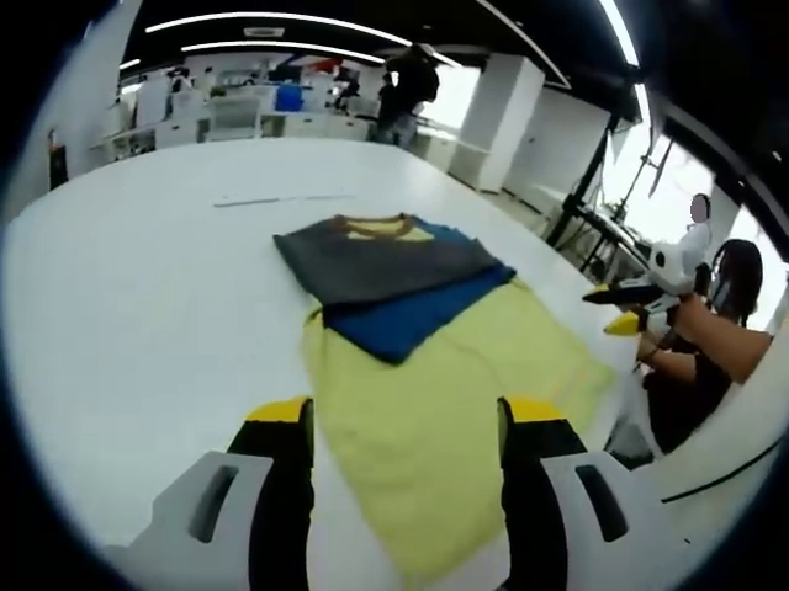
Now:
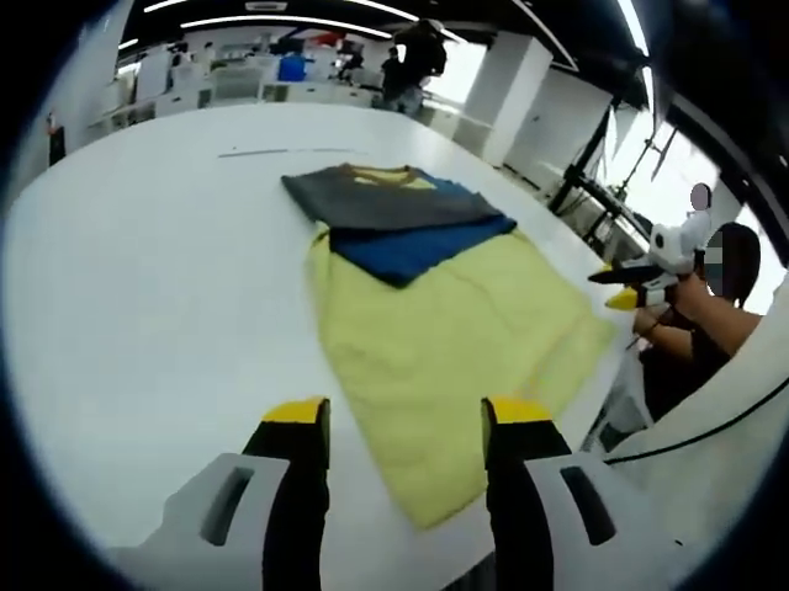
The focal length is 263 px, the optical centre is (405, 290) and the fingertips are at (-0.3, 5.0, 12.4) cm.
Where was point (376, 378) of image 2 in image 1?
[373, 461]
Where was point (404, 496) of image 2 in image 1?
[405, 559]
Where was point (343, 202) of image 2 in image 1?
[336, 268]
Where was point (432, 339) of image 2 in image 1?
[428, 417]
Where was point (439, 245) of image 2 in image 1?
[436, 309]
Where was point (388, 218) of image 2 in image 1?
[383, 285]
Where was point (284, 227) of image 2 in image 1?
[275, 297]
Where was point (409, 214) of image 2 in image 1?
[405, 277]
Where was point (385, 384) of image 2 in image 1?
[383, 467]
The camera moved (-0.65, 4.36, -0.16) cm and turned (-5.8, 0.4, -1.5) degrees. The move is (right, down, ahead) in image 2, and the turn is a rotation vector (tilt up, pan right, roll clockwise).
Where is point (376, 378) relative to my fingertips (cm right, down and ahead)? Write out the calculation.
Same point in image 1: (373, 461)
Lens distortion: too large to triangulate
Estimated depth ≈ 16.5 cm
Right of the camera ≈ -1.9 cm
Down from the camera ≈ 5.8 cm
From the fingertips = (right, down, depth) − fingertips = (-1.9, 5.8, 16.5) − (-0.3, 5.0, 12.4) = (-1.6, 0.8, 4.1) cm
Would the fingertips close on that exact spot? no
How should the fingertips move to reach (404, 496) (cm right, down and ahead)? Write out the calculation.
Same point in image 1: (405, 559)
Lens distortion: too large to triangulate
Estimated depth ≈ 11.6 cm
Right of the camera ≈ 0.0 cm
Down from the camera ≈ 11.8 cm
From the fingertips = (right, down, depth) − fingertips = (0.0, 11.8, 11.6) − (-0.3, 5.0, 12.4) = (0.3, 6.8, -0.8) cm
Would the fingertips close on that exact spot? no
